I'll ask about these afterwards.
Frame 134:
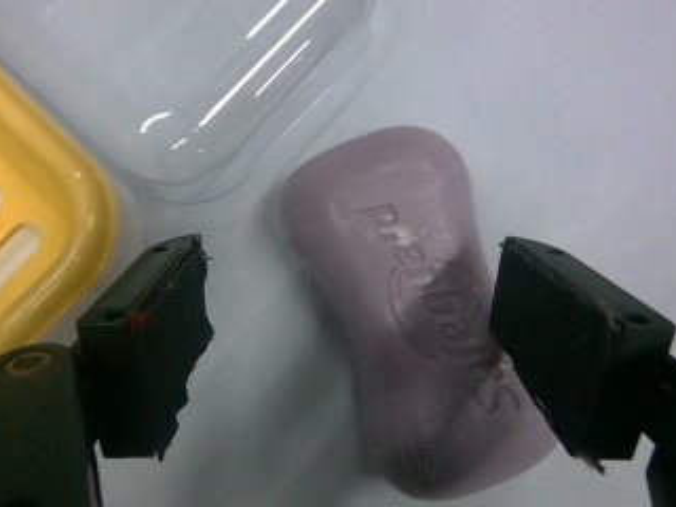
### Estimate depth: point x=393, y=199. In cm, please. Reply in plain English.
Estimated at 11.1 cm.

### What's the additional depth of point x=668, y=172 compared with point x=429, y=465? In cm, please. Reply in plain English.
That's about 4.4 cm.

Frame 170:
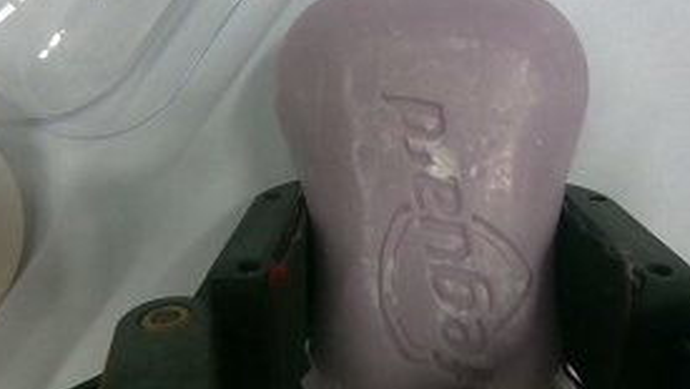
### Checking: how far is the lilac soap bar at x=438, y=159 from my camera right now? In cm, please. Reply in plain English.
The lilac soap bar at x=438, y=159 sits about 7.5 cm away.

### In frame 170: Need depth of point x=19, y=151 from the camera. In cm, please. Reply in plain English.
About 11.3 cm.

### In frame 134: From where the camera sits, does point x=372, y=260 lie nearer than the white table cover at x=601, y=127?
Yes.

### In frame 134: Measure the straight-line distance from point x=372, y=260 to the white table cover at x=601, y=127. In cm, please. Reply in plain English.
They're about 9.6 cm apart.

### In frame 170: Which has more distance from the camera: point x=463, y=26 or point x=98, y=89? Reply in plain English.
Probably point x=98, y=89.

